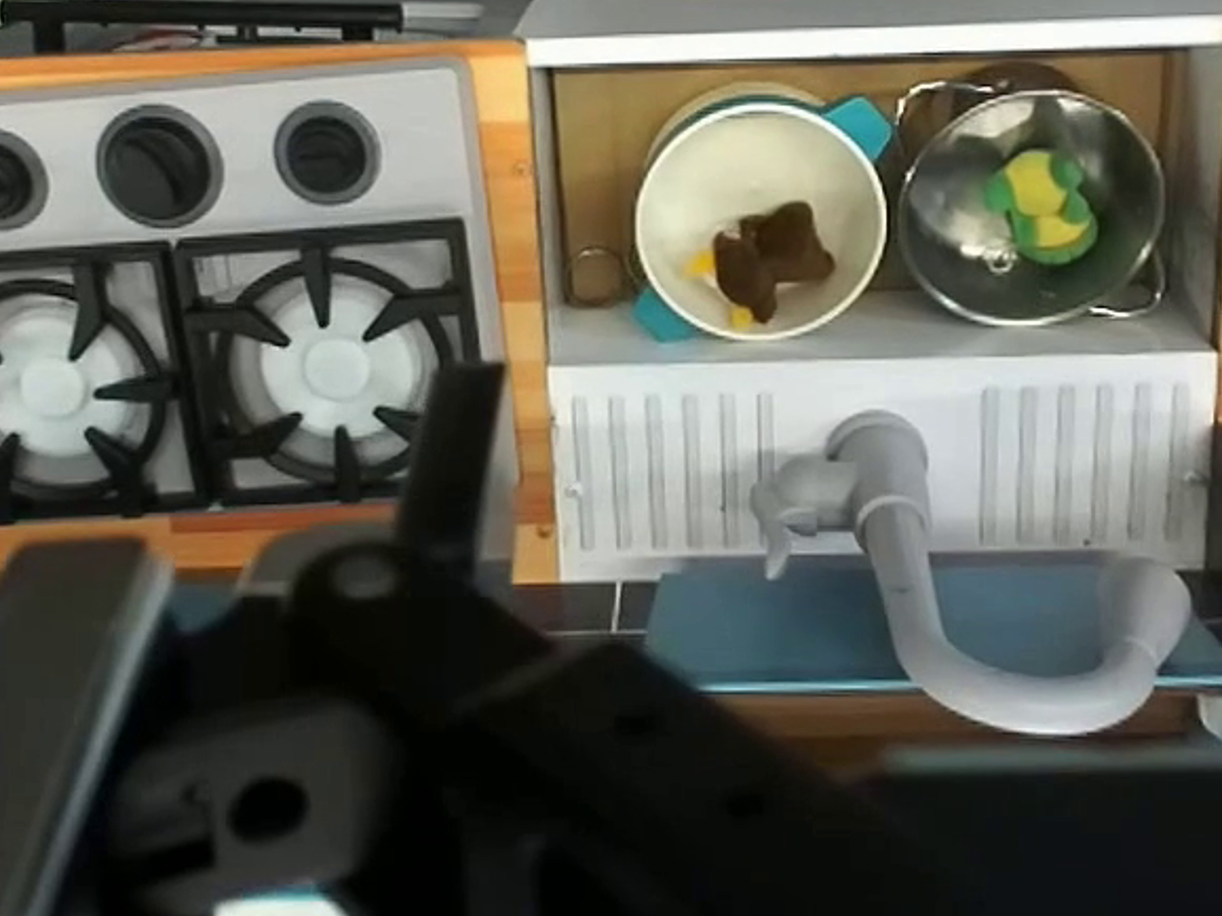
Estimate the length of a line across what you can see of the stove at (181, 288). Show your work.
Real size ≈ 21.7 cm
Edges: (164, 81), (200, 512)
Size in the image = √((200 - 164)² + (512 - 81)²) = 433 px
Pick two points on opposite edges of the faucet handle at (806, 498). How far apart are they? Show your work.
Real size ≈ 5.6 cm
Edges: (762, 534), (849, 464)
Size in the image = √((849 - 762)² + (534 - 464)²) = 112 px
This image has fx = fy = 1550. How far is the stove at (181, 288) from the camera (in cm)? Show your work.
Distance from the camera = focal length · real size / size in the image = 1550 · 21.7 / 433 = 77.7 cm
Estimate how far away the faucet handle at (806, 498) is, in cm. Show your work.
Distance from the camera = focal length · real size / size in the image = 1550 · 5.6 / 112 = 77.5 cm
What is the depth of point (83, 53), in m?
0.740
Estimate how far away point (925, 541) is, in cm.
72.1
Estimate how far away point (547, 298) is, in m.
0.771
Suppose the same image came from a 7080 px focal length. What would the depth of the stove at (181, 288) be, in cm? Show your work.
Distance from the camera = focal length · real size / size in the image = 7080 · 21.7 / 433 = 354.8 cm
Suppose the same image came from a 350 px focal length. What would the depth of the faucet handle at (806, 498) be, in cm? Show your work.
Distance from the camera = focal length · real size / size in the image = 350 · 5.6 / 112 = 17.5 cm
